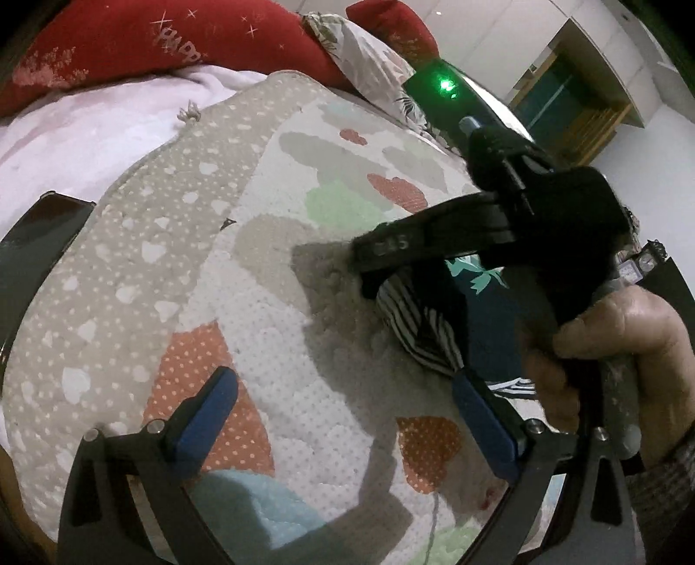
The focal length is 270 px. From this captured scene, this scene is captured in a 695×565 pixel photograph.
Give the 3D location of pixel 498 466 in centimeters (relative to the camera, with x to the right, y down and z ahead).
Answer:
(5.0, 5.7, 6.3)

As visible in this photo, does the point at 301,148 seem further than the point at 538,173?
Yes

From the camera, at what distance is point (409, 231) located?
4.44 inches

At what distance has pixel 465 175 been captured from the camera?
0.51 m

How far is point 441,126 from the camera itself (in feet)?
0.36

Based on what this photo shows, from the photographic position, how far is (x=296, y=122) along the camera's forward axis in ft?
0.98

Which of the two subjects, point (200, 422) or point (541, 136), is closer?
point (200, 422)

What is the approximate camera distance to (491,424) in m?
0.07

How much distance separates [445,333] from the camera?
0.510 feet

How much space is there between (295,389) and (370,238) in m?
0.09

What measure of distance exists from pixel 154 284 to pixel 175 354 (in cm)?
4.4

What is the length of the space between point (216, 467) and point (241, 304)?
0.290 ft

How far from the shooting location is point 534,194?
0.07 m

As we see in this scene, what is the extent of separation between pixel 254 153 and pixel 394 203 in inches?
6.28

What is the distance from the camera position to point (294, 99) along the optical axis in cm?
34.4

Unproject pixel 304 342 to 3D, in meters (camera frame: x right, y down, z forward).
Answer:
(-0.023, 0.029, 0.147)

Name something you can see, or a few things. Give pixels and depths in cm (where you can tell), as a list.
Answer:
- floral pillow [374, 57]
- pale pink blanket [87, 126]
- dark navy pants [478, 322]: 21.2 cm
- heart-patterned bed quilt [243, 278]: 15.2 cm

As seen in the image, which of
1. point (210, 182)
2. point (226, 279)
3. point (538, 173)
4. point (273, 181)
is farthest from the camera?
point (273, 181)
